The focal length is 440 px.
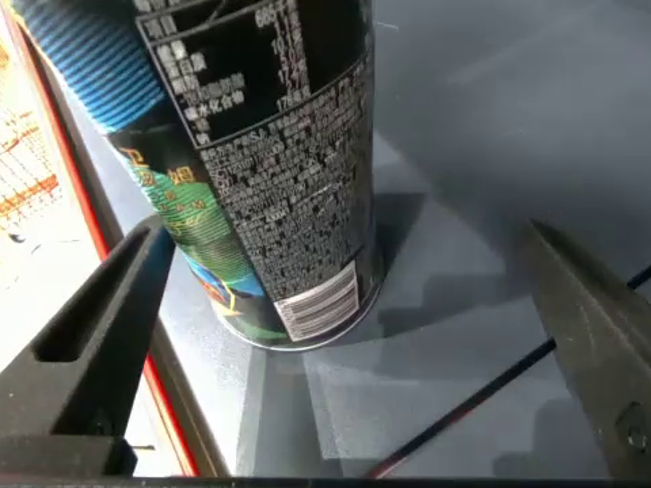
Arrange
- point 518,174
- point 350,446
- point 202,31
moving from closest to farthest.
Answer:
point 202,31 → point 350,446 → point 518,174

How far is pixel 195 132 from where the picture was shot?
0.254 ft

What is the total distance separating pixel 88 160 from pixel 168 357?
12.7 centimetres

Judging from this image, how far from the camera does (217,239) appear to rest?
102 mm

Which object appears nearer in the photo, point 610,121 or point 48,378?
point 48,378

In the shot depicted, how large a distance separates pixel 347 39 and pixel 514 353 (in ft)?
0.413

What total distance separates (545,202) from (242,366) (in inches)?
5.62

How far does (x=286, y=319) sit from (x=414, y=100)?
152mm

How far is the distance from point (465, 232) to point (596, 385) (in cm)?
10.5

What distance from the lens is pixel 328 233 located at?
4.40 inches

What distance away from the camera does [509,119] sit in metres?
0.220

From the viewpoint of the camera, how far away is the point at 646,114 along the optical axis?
0.212 metres

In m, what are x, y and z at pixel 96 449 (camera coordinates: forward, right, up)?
(0.062, -0.032, -0.028)

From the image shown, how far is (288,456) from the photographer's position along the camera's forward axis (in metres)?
0.147

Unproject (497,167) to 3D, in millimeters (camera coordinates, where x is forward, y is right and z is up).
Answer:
(205, 78, 35)

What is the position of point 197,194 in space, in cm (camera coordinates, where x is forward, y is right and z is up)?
(9.0, -2.6, 1.0)

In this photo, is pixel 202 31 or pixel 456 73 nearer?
pixel 202 31

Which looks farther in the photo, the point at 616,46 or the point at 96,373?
the point at 616,46

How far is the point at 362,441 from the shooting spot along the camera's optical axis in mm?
148

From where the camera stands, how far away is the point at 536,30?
255 millimetres

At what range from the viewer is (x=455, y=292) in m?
0.174

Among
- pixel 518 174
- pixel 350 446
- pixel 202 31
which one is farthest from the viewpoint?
pixel 518 174

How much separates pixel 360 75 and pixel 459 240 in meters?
0.114
